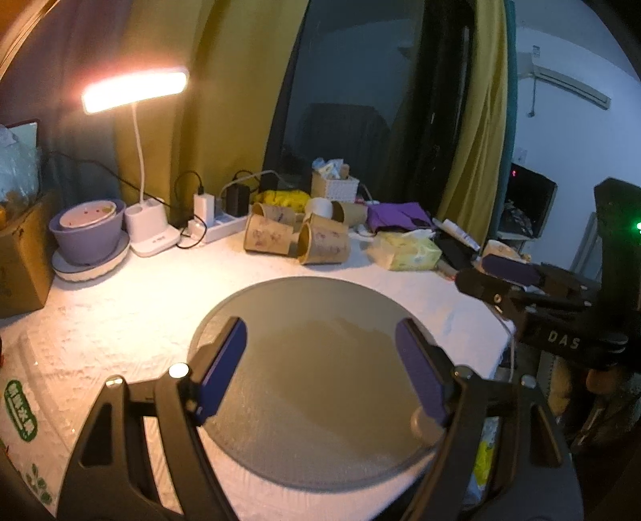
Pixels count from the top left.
Operator: i need the depth for the spot at (269, 331)
Give it in inches. Format: JSON
Robot: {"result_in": 11.3}
Operator: Compared with the spot at (322, 460), is the spot at (307, 335) closer to the camera? Format: JSON
Robot: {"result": false}
Operator: Distance of the spot at (397, 447) from the lens, in inches? Format: JSON
Robot: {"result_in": 6.8}
Operator: What distance separates the spot at (523, 248) from the camera, in inches? Format: JSON
Robot: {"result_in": 48.3}
Operator: How far does the camera sit from the spot at (479, 207), in inches? Format: JSON
Robot: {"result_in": 39.4}
Operator: The spot at (432, 188) closer than 60 inches to the lens? Format: JSON
Robot: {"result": true}
Operator: Straight-line distance, the spot at (397, 447) to the spot at (479, 207), in inches? Format: JSON
Robot: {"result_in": 46.3}
